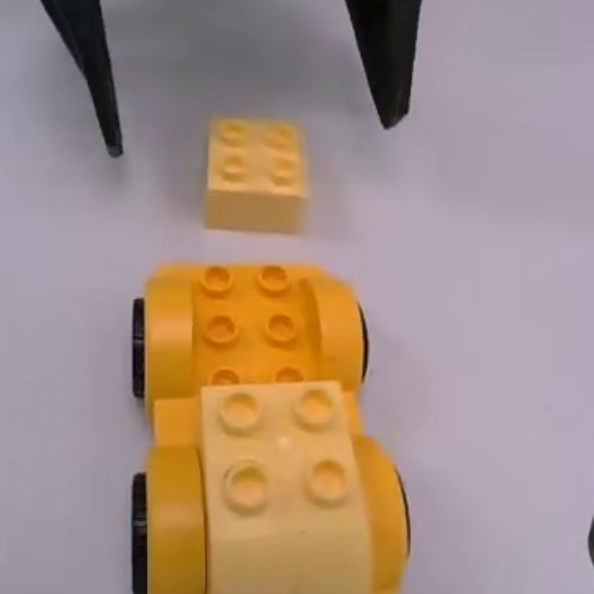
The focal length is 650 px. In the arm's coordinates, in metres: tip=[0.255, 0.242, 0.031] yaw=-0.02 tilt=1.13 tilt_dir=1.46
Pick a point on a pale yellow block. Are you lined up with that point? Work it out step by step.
Pale yellow block: at (288, 525)
Spot straight below the gripper: (244, 584)
Offset right in the picture ≈ 0.008 m
Offset up in the picture ≈ 0.010 m
Picture right, in the arm's axes = (cos(yaw), sin(yaw)) = (cos(-0.02), sin(-0.02)) = (1.000, -0.020)
Picture up, in the arm's axes = (-sin(yaw), cos(yaw)) = (0.020, 1.000)
Move = offset right × picture right + offset up × picture up = 0.008 × (1.000, -0.020) + 0.010 × (0.020, 1.000) = (0.008, 0.010) m
Target = tip + move = (0.255, 0.242) + (0.008, 0.010) = (0.263, 0.252) m
Distance to move = √(0.008² + 0.010²) = 0.013 m
Lined up (within 0.02 m)? 0.013 < 0.02, so yes
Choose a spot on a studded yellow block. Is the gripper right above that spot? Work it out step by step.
Studded yellow block: at (258, 161)
Spot straight below the gripper: (244, 584)
Offset right in the picture ≈ 0.002 m
Offset up in the picture ≈ 0.133 m
Picture right, in the arm's axes = (cos(yaw), sin(yaw)) = (cos(-0.02), sin(-0.02)) = (1.000, -0.020)
Picture up, in the arm's axes = (-sin(yaw), cos(yaw)) = (0.020, 1.000)
Move = offset right × picture right + offset up × picture up = 0.002 × (1.000, -0.020) + 0.133 × (0.020, 1.000) = (0.005, 0.133) m
Target = tip + move = (0.255, 0.242) + (0.005, 0.133) = (0.260, 0.375) m
Distance to move = √(0.005² + 0.133²) = 0.133 m
Lined up (within 0.02 m)? 0.133 ≥ 0.02, so no
